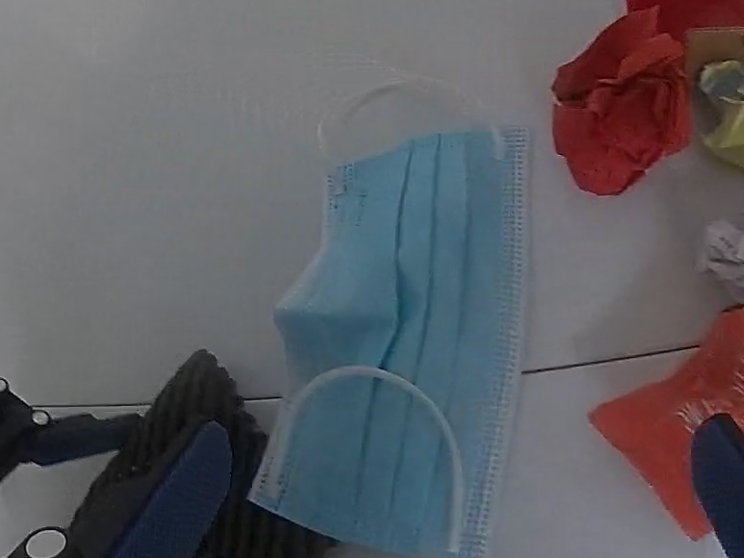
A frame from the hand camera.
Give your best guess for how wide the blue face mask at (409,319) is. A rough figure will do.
roughly 9 cm
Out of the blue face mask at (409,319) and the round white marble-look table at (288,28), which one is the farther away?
the round white marble-look table
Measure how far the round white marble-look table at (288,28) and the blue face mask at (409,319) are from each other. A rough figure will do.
roughly 19 cm
